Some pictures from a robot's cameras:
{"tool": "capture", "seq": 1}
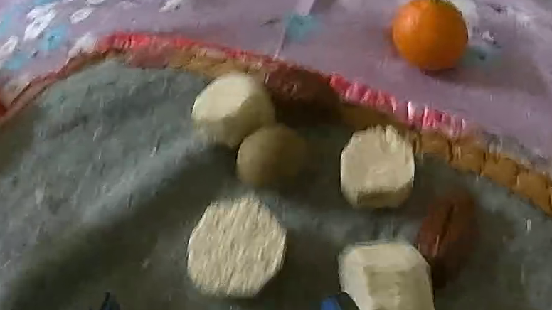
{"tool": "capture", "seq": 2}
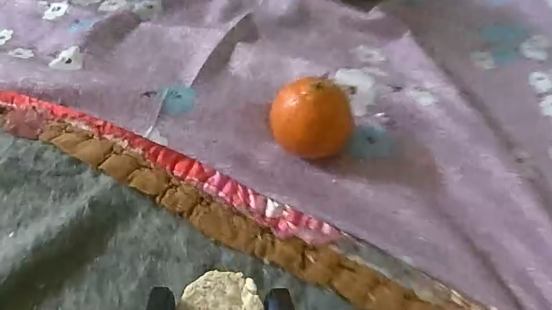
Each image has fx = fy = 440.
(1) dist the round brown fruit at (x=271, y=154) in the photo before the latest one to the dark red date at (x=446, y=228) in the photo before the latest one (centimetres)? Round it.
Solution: approximately 6 centimetres
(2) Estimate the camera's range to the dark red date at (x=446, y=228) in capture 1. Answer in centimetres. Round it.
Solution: approximately 11 centimetres
